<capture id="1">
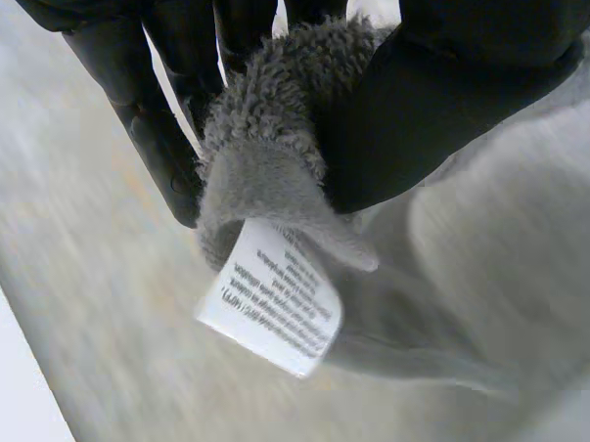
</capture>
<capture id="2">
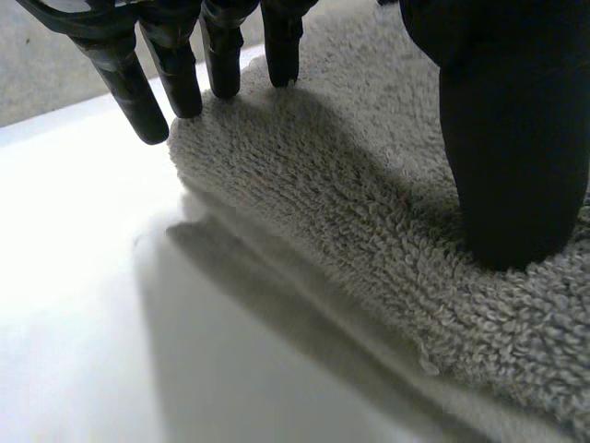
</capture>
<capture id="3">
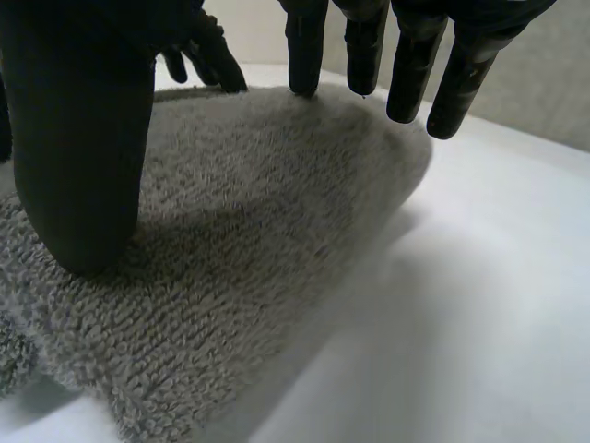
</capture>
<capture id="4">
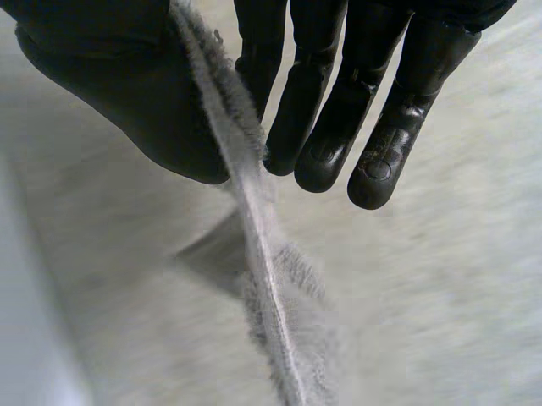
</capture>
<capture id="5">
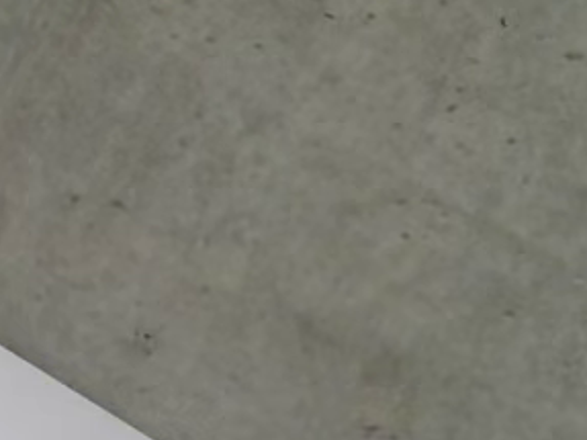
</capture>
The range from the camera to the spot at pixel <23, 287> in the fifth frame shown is 27.7in.
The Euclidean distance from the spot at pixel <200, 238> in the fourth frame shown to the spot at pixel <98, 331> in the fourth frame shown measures 8.6in.
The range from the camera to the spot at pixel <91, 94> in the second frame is 23.4in.
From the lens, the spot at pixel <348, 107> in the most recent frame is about 26.1in away.
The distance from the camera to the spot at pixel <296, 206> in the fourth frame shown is 22.2in.
